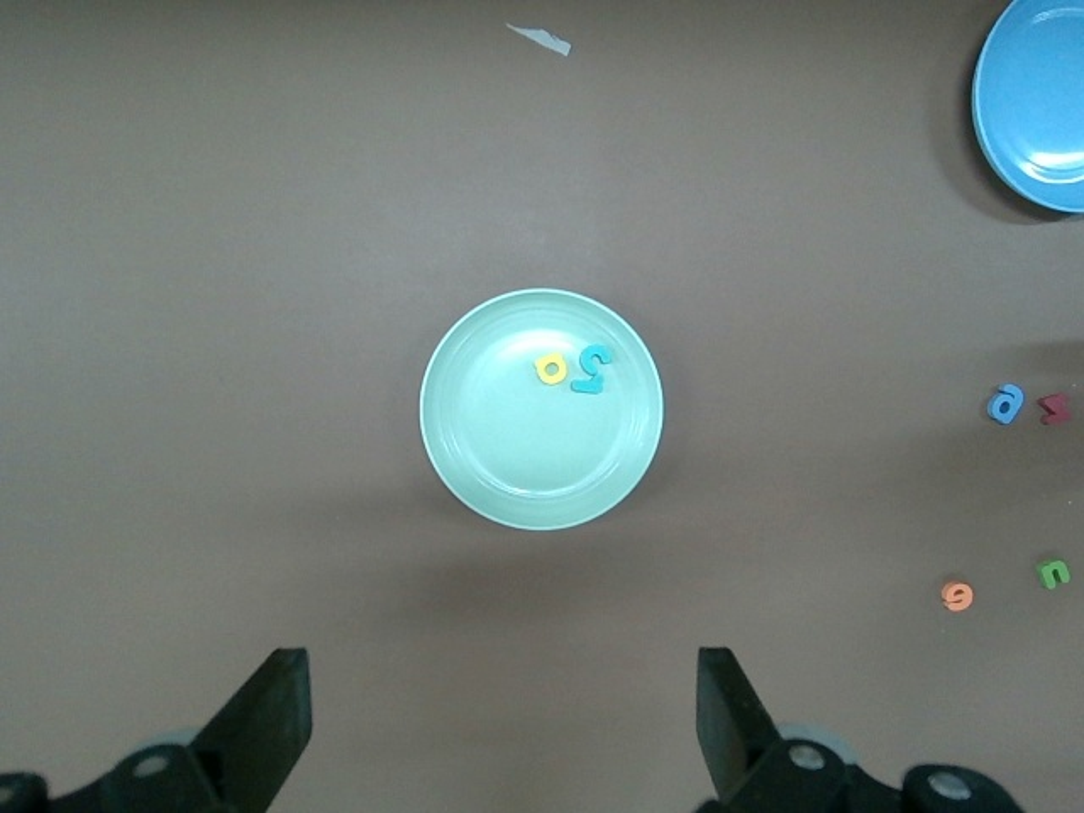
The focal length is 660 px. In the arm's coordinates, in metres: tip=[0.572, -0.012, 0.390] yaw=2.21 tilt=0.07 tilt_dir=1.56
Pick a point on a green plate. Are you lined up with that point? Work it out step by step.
Green plate: pixel (539, 427)
Where the gripper would land: (510, 428)
Gap right in the picture: about 0.024 m
Gap up in the picture: about 0.001 m
Picture right, in the arm's axes = (cos(yaw), sin(yaw)) = (cos(2.21), sin(2.21)) = (-0.597, 0.803)
Picture up, in the arm's axes = (-sin(yaw), cos(yaw)) = (-0.803, -0.597)
Move = gap right * picture right + gap up * picture up = 0.024 * (-0.597, 0.803) + 0.001 * (-0.803, -0.597) = (-0.015, 0.019) m
New position = tip + move = (0.572, -0.012) + (-0.015, 0.019) = (0.557, 0.007) m
Length of the move = sqrt((-0.015)^2 + 0.019^2) = 0.024 m
Lined up (within 0.02 m)? 0.024 >= 0.02, so no
